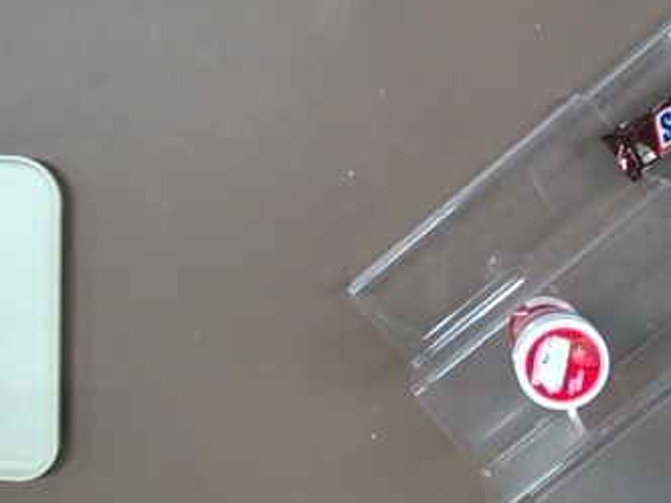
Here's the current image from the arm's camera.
### From this vantage point, how far off is the spot at x=195, y=449?
1) 42.3 cm
2) 65.8 cm
2

### Give me the depth of the spot at x=203, y=471.
1) 19.2 cm
2) 122.1 cm
3) 35.5 cm
4) 65.9 cm
4

### Give me the depth of the spot at x=23, y=17.
1) 63.3 cm
2) 133.3 cm
1

### What's the range from the camera to the spot at x=441, y=403?
1) 27.8 cm
2) 129.6 cm
3) 279.5 cm
4) 60.0 cm
4

### Estimate the camera's range to the spot at x=269, y=265.
1) 42.3 cm
2) 62.8 cm
3) 28.5 cm
2

### What depth does the camera see the spot at x=310, y=469 at?
1) 64.3 cm
2) 128.1 cm
1

### I need to know if the spot at x=69, y=219 is closer than 100 cm to the camera.
1) Yes
2) No
1

